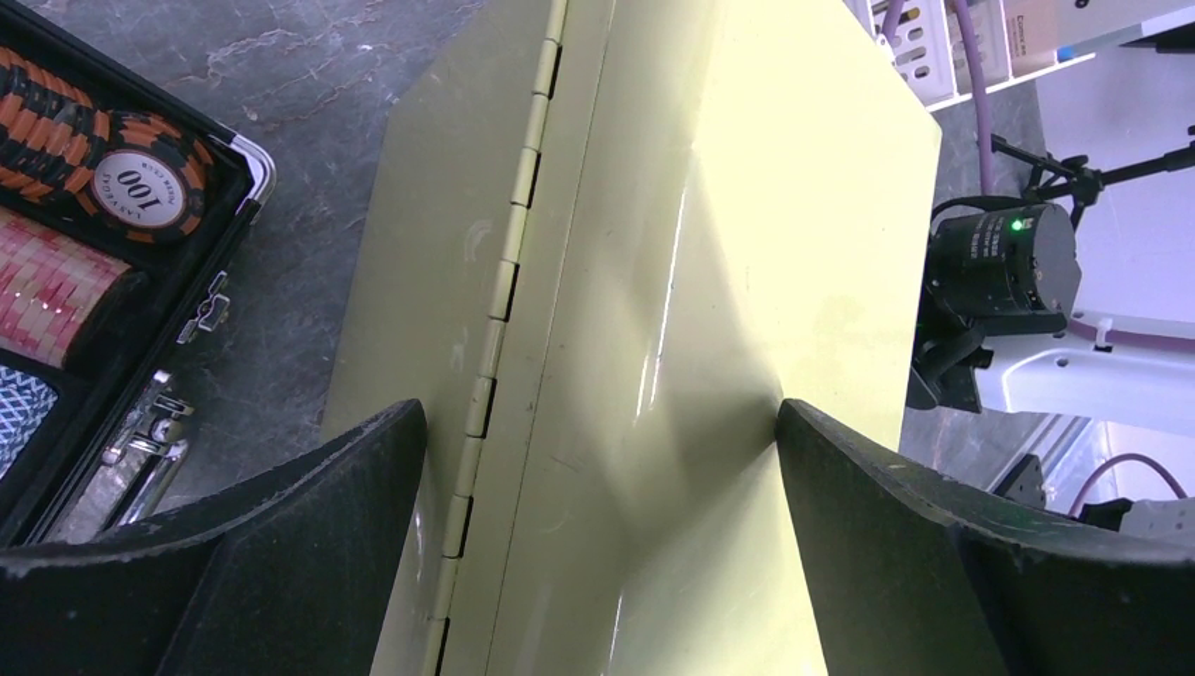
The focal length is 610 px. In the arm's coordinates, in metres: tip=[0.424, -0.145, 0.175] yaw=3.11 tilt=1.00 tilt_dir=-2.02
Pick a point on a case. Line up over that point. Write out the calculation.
Case: pixel (117, 411)
Going straight down, the gripper lands at: (599, 416)
Offset right in the image ≈ -0.109 m
Offset up in the image ≈ -0.003 m
Image right, in the arm's axes = (cos(yaw), sin(yaw)) = (cos(3.11), sin(3.11)) = (-1.000, 0.032)
Image up, in the arm's axes = (-sin(yaw), cos(yaw)) = (-0.032, -1.000)
Move = offset right × image right + offset up × image up = -0.109 × (-1.000, 0.032) + (-0.003) × (-0.032, -1.000) = (0.109, 0.000) m
New position = tip + move = (0.424, -0.145) + (0.109, 0.000) = (0.533, -0.145) m
Length of the move = √(0.109² + 0.000²) = 0.109 m
Lined up before the move (within 0.02 m)? 0.109 ≥ 0.02, so no
